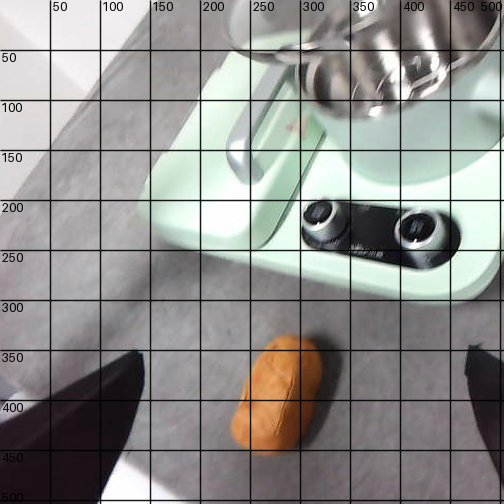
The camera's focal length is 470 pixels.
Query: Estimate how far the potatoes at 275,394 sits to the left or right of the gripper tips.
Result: left: 22 mm
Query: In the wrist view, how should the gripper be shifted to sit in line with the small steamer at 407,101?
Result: right: 64 mm, then up: 52 mm
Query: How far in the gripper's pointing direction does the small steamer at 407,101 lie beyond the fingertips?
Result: about 210 mm
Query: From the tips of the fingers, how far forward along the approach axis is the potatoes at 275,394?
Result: about 183 mm
